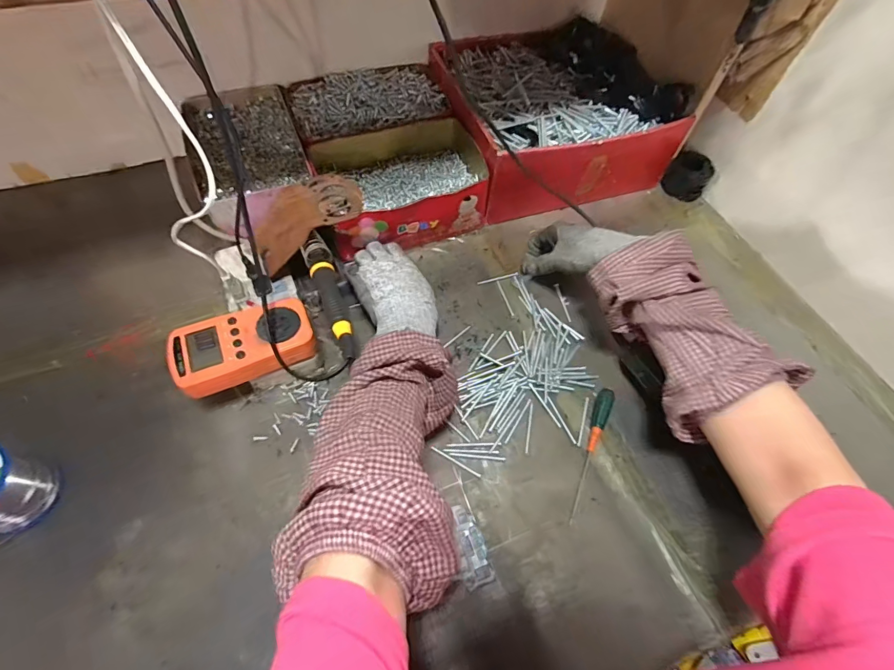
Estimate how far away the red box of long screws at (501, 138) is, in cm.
60.8
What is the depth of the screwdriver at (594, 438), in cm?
41.7
